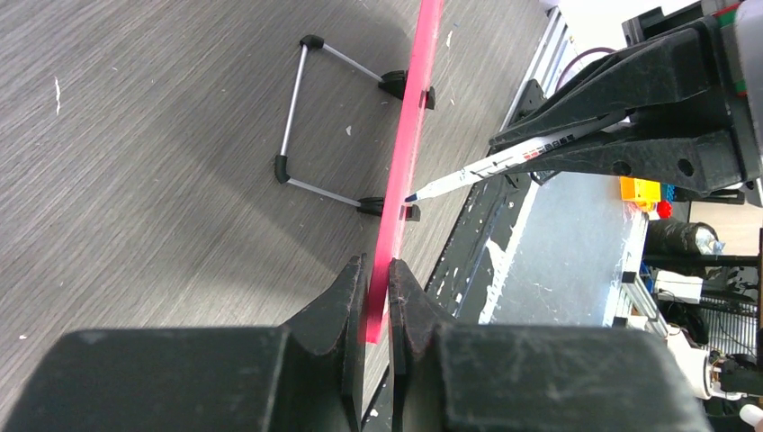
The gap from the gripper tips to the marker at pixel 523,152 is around 11.2 centimeters.
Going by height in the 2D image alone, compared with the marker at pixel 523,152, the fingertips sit lower.
